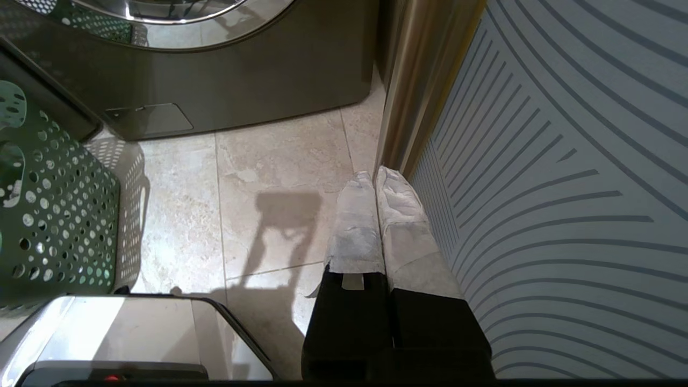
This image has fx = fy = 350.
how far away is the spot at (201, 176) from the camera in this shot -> 89.9 cm from the camera.
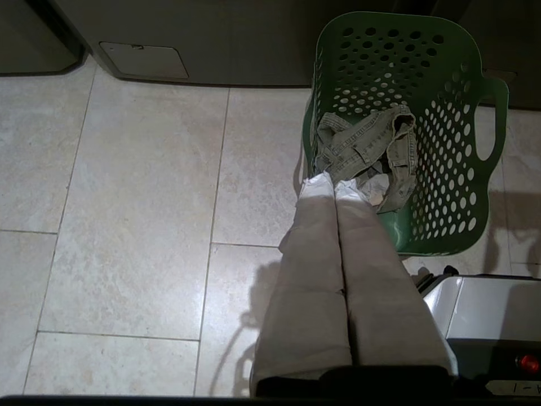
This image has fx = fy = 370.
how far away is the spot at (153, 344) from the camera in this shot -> 81.3 cm from the camera.
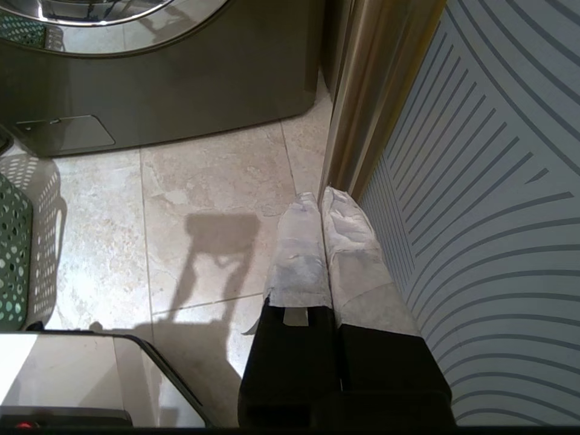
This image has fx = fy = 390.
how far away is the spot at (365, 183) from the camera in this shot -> 47.9 cm from the camera.
